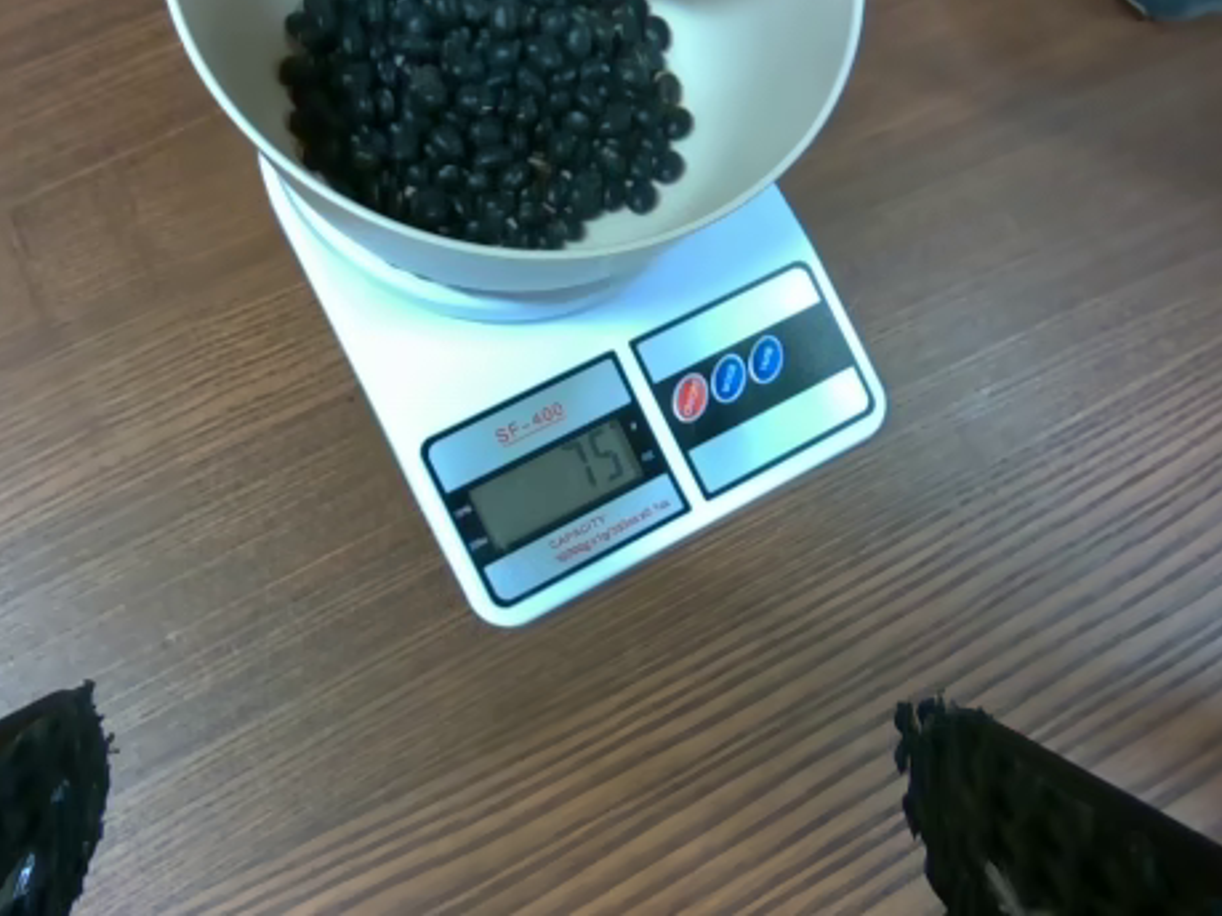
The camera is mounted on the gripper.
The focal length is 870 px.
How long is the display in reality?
About 0.051 metres
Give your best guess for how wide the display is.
About 0.020 metres
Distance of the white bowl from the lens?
About 0.242 metres
